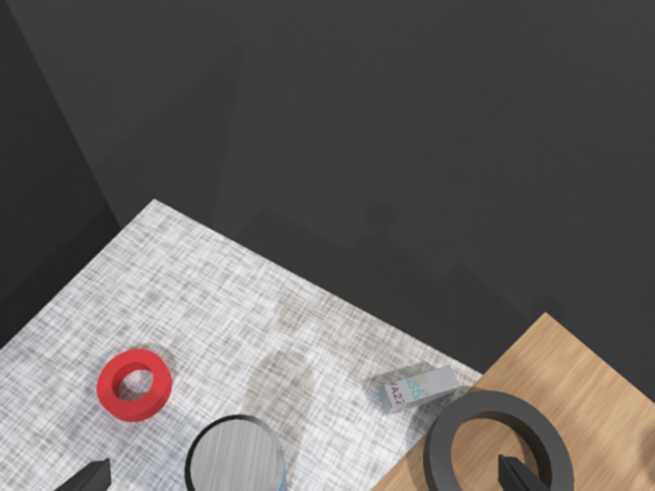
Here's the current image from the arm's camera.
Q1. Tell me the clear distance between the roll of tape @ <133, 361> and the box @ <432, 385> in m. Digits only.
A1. 0.173

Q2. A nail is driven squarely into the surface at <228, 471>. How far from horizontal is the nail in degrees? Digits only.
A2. 90

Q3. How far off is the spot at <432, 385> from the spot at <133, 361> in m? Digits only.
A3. 0.245

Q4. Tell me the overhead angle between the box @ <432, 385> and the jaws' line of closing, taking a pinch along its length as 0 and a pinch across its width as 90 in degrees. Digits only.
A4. 17

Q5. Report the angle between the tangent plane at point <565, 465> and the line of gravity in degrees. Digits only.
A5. 90

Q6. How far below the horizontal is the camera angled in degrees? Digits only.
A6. 56

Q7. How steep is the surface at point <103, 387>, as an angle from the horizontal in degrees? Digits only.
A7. 0

